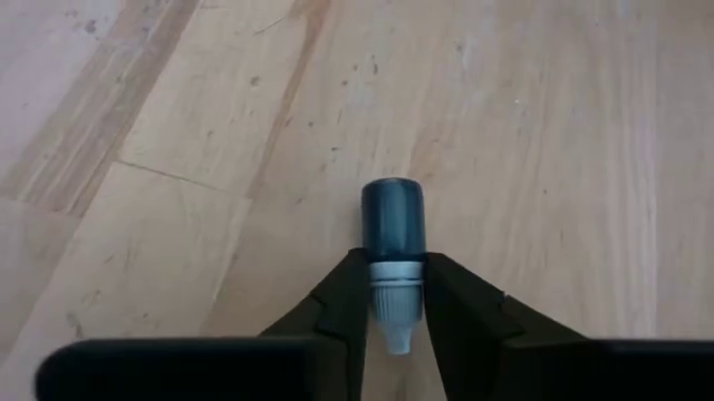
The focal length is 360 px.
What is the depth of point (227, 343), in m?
0.035
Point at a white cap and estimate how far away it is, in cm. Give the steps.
Position in the image: (395, 276)
Edge pixels: (396, 262), (396, 353)
Size in the image = 353 − 262 = 91 px
Physical size ≈ 2.5 cm
Depth = focal length × physical size ÷ size in the image = 360 × 2.5 ÷ 91 = 9.9 cm
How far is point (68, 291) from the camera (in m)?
0.104
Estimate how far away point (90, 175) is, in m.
0.115
